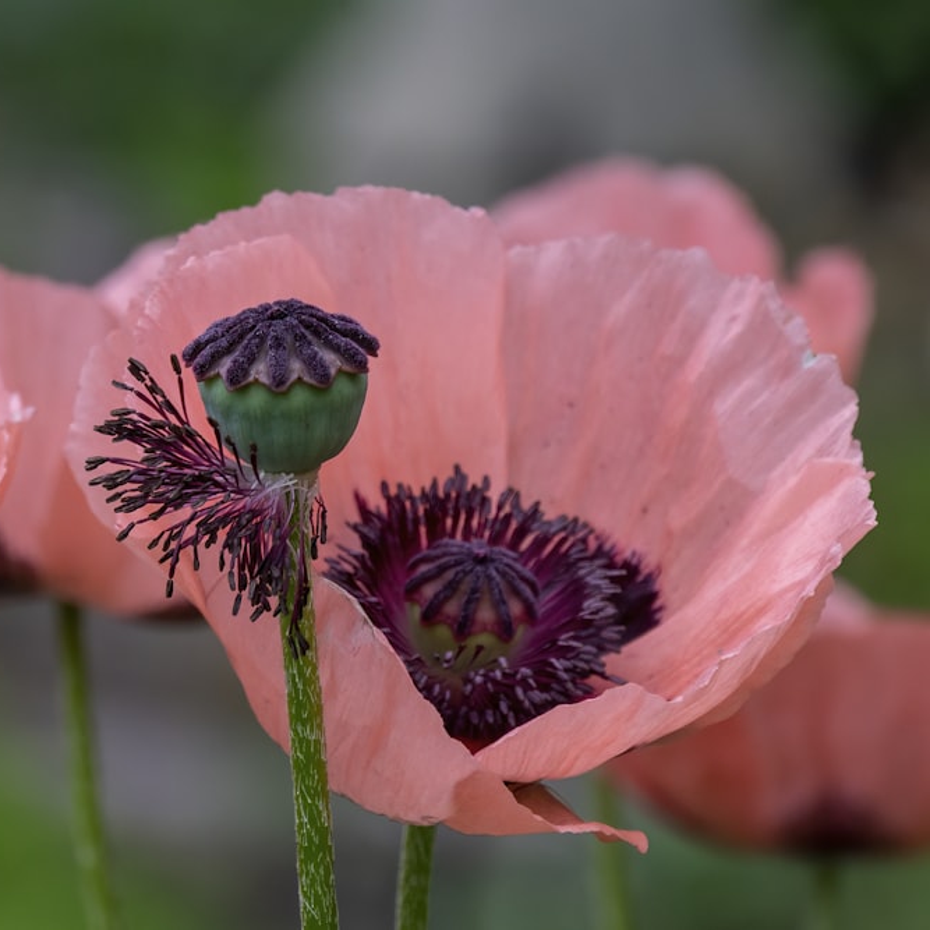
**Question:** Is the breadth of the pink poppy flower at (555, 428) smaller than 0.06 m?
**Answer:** Nope

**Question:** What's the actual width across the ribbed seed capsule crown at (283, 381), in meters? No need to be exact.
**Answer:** Approx. 0.02 m

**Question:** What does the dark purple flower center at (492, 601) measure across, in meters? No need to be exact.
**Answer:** Approx. 0.04 m

